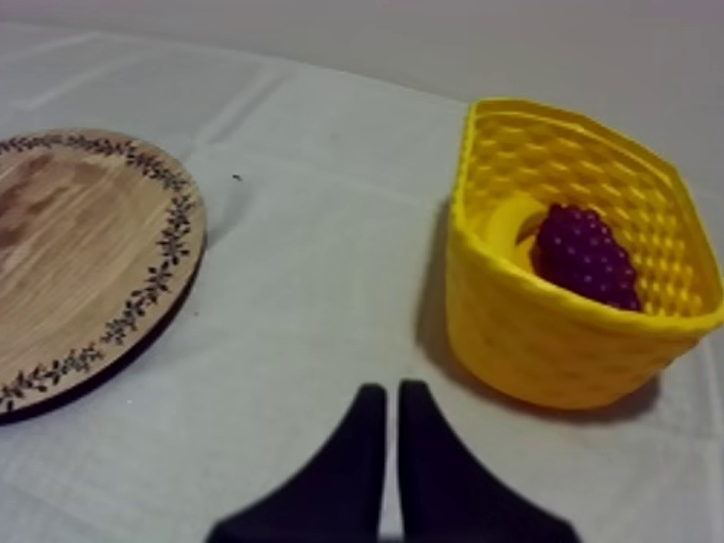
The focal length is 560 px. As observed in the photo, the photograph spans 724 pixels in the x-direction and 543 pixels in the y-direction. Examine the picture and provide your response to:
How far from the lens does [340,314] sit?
0.364 metres

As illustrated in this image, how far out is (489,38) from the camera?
568 mm

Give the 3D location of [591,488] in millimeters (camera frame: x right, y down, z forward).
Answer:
(132, 128, 292)

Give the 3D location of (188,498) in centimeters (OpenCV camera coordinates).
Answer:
(-8.9, 11.4, 25.8)

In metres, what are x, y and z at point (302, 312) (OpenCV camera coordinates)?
(-0.038, 0.026, 0.360)

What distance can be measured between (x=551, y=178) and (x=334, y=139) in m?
0.202

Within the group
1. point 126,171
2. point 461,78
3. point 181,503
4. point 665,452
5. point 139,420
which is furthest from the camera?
point 461,78

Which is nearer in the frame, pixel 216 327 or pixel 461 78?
pixel 216 327

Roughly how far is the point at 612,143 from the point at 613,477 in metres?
0.256

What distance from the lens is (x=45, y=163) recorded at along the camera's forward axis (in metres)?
0.430

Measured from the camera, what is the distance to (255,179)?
0.453 meters

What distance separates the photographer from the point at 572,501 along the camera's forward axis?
0.935 feet

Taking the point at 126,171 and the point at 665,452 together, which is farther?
the point at 126,171

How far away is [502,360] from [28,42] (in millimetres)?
701

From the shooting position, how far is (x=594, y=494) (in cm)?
28.9

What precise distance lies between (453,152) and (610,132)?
167 mm

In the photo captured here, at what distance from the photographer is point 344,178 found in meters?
0.473

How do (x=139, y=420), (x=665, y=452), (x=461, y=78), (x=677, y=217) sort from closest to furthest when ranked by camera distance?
(x=139, y=420) < (x=665, y=452) < (x=677, y=217) < (x=461, y=78)

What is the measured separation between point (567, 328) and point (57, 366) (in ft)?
0.926

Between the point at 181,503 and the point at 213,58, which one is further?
the point at 213,58

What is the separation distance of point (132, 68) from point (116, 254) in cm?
31.7

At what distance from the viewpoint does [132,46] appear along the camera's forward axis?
615 mm

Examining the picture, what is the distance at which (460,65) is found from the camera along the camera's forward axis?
0.594m
